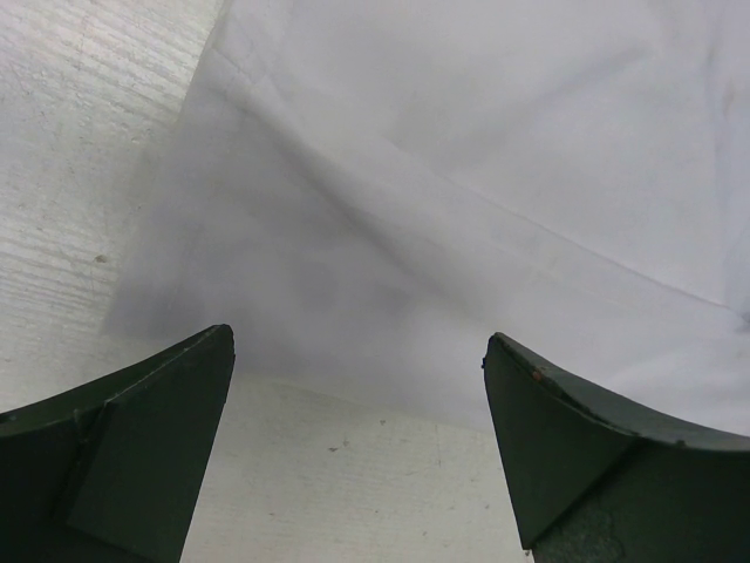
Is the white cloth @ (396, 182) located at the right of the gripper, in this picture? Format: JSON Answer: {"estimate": true}
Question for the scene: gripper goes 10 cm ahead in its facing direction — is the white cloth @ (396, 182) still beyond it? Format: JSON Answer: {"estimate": false}
